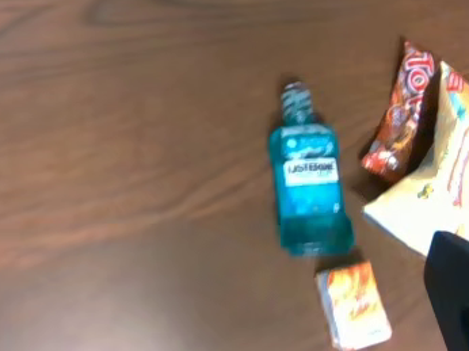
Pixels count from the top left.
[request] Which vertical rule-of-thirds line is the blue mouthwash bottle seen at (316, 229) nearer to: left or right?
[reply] right
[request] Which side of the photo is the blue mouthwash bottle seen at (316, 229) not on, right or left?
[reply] left
